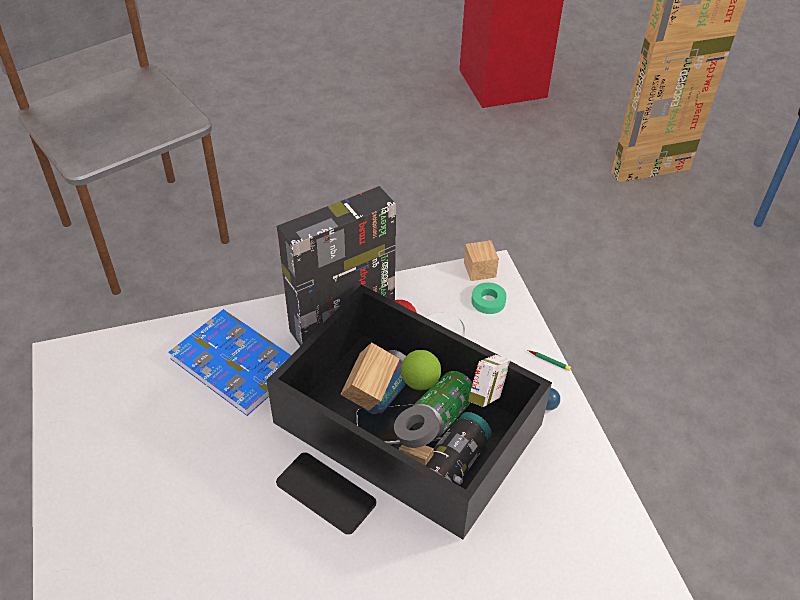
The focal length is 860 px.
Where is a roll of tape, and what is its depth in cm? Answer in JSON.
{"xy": [414, 418], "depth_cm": 136.3}
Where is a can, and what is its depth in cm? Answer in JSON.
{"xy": [446, 399], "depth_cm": 139.9}
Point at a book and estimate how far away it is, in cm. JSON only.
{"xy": [230, 360], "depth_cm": 153.5}
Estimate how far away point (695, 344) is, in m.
2.534
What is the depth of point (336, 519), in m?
1.339
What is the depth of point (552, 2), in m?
3.065
